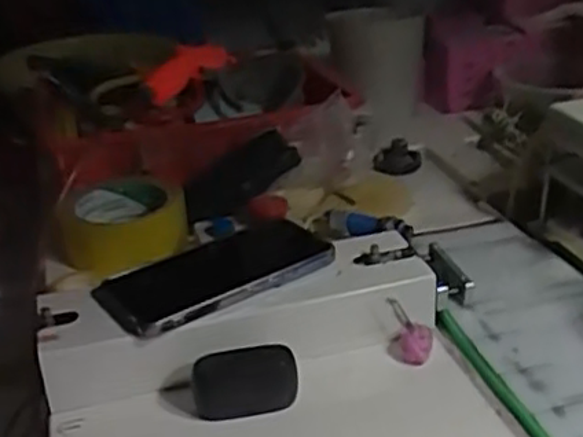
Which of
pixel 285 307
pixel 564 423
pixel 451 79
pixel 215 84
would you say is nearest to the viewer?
pixel 564 423

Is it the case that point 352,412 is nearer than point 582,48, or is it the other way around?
point 352,412

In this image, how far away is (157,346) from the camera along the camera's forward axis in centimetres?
48.6

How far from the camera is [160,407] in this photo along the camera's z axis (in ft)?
1.612

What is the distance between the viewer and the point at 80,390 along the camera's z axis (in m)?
0.487

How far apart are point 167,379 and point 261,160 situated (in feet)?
0.761

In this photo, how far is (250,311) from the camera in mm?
503

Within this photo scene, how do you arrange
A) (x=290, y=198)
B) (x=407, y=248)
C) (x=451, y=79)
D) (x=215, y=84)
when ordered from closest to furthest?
(x=407, y=248)
(x=290, y=198)
(x=215, y=84)
(x=451, y=79)

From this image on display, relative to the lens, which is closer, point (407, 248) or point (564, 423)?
point (564, 423)

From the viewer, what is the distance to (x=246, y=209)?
0.633m

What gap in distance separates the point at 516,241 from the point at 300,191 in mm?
181

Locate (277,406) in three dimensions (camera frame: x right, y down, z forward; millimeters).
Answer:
(-8, 111, 476)

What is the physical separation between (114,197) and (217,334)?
252mm

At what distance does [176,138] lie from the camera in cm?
71.5

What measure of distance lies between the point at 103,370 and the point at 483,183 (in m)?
0.405

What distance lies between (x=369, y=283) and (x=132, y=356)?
15.8cm

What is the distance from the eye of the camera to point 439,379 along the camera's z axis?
0.512 meters

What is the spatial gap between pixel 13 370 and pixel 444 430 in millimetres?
421

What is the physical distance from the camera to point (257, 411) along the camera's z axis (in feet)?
1.559

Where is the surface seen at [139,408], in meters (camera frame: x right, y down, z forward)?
(-0.092, 0.116, 0.493)

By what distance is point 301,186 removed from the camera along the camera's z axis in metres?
0.667

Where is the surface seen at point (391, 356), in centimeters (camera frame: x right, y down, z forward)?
(6.6, 9.1, 52.6)

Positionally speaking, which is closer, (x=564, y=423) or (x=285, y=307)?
(x=564, y=423)
